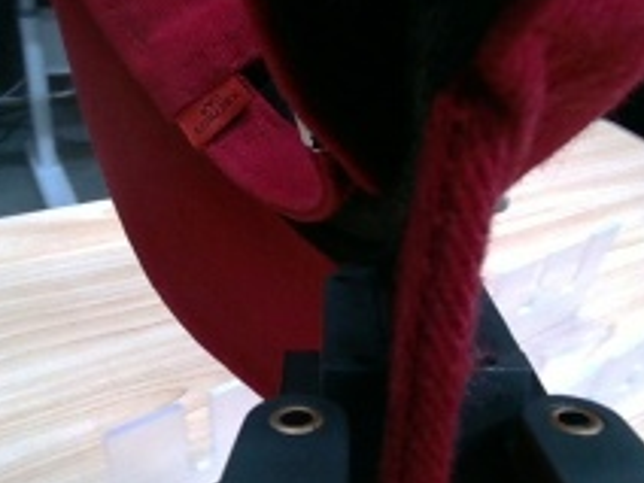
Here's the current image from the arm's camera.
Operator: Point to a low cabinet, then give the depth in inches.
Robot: I can't find the low cabinet in this picture.
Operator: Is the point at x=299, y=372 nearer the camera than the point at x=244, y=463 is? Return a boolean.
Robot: False
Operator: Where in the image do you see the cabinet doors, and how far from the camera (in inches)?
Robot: This photo doesn't show any cabinet doors.
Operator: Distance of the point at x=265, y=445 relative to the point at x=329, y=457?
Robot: The straight-line distance between the point at x=329, y=457 and the point at x=265, y=445 is 0.3in.
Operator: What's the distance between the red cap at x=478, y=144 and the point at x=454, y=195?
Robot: The real-world distance between the red cap at x=478, y=144 and the point at x=454, y=195 is approximately 0.2in.
